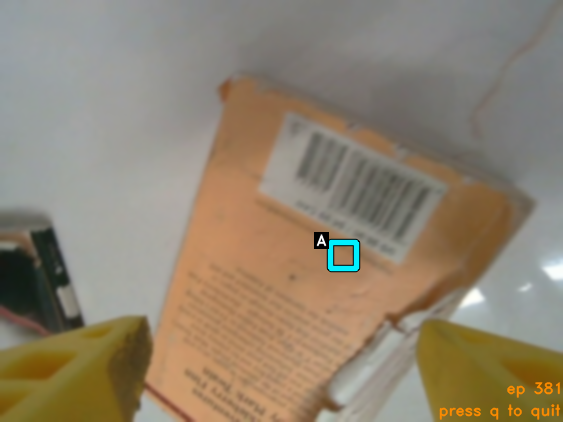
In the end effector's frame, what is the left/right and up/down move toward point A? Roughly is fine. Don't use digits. two centimetres to the right, zero centimetres up
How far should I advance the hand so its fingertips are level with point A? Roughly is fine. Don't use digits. three centimetres
